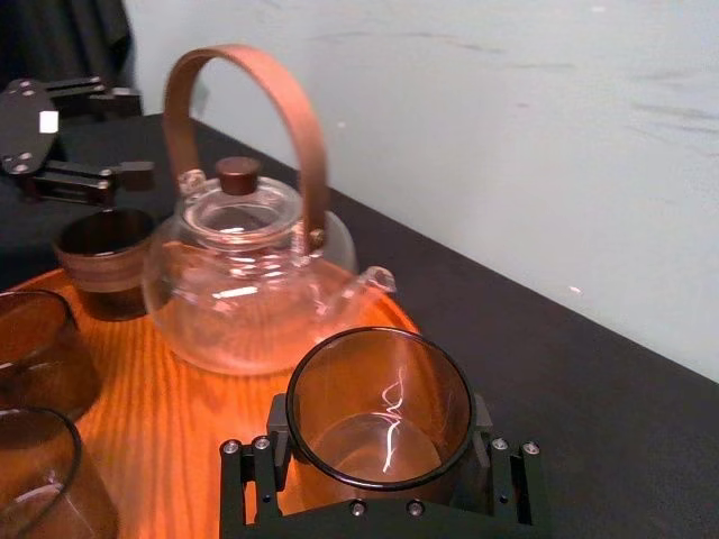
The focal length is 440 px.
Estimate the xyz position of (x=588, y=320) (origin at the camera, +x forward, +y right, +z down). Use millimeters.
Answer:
(365, 188, 37)

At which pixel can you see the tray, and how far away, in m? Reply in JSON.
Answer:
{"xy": [191, 432], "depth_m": 0.255}

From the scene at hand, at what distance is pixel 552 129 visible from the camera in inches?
13.30

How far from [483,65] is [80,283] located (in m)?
0.345

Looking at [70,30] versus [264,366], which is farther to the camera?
[70,30]

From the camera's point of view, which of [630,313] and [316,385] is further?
[630,313]

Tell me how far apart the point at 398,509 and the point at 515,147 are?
31.9 cm

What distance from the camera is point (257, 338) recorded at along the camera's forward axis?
0.267m

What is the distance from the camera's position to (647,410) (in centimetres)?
29.1

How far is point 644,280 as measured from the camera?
0.333m

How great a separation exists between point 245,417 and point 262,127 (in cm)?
46.7

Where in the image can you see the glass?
(381, 407)

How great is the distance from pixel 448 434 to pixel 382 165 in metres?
0.351

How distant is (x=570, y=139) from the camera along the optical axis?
1.087ft

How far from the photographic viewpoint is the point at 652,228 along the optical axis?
31.6 cm

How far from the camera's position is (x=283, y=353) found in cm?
27.4

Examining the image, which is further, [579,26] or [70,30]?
[70,30]

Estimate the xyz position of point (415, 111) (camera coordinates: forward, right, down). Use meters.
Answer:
(0.422, 0.051, -0.157)

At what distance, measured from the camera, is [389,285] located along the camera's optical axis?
0.244 metres
